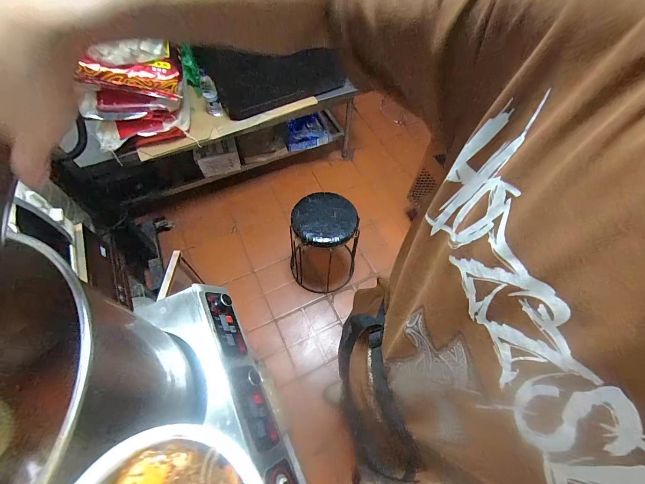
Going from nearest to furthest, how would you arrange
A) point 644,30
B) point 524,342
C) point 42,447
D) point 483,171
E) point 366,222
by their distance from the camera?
point 644,30
point 524,342
point 483,171
point 42,447
point 366,222

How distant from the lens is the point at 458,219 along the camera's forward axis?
0.261m

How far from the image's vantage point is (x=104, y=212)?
5.051ft

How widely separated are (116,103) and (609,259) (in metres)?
1.507

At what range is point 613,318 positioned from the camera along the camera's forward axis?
0.519ft

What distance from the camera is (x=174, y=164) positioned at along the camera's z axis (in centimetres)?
160.5

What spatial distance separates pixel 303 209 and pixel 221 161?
2.372ft

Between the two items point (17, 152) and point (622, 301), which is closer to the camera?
point (622, 301)

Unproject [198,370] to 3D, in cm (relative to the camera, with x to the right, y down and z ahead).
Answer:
(-23.8, 24.6, 56.4)

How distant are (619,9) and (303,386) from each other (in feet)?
4.701

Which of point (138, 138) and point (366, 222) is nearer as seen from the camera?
point (138, 138)

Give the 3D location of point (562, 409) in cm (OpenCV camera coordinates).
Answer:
(14.7, 10.2, 17.9)

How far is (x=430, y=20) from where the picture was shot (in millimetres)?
228

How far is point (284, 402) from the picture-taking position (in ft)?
4.212

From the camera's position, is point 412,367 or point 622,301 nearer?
point 622,301

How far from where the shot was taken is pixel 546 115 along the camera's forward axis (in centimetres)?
19.1

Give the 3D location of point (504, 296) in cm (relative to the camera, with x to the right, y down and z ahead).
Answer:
(13.1, 4.0, 21.2)

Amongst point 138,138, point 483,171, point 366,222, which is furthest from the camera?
point 366,222

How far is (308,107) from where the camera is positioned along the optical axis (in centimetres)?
153.8

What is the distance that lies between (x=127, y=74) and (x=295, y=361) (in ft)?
4.463

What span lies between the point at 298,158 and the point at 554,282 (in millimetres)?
1839

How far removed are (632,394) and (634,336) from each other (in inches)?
1.20

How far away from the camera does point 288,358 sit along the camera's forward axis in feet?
4.452
